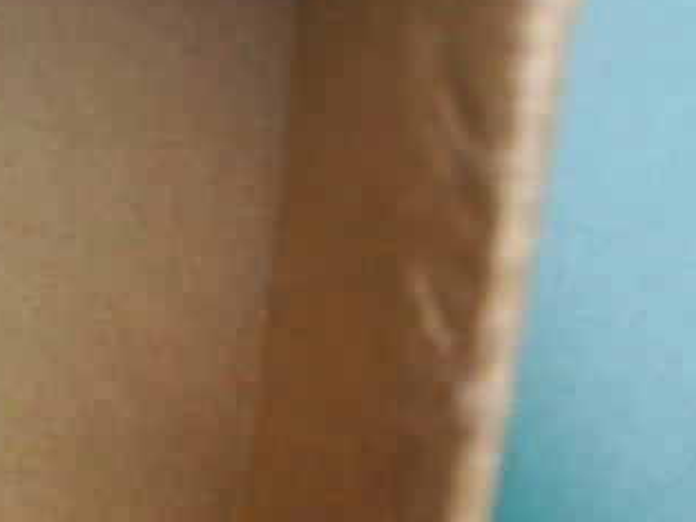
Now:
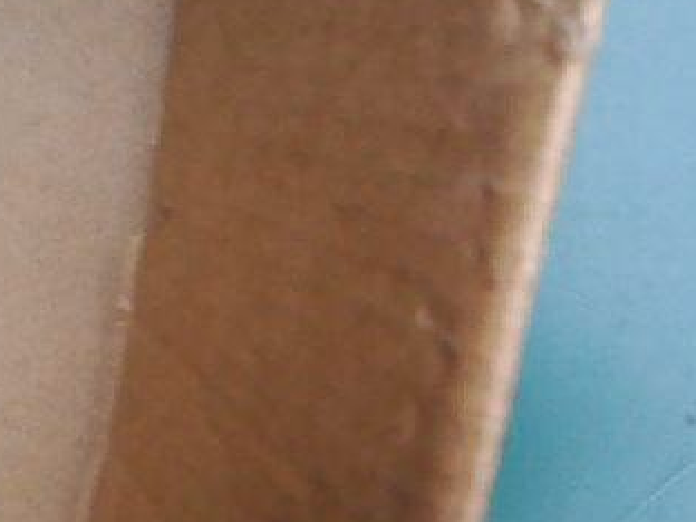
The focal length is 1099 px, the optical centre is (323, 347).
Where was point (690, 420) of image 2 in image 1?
out of view
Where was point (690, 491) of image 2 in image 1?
out of view
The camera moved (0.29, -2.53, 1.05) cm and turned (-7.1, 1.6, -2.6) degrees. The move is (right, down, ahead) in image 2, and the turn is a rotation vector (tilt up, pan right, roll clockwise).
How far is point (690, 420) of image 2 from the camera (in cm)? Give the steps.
Same point in image 1: out of view, so can't triangulate
Depth ~ 19.2 cm
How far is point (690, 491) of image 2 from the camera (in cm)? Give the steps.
Same point in image 1: out of view, so can't triangulate
Depth ~ 19.4 cm
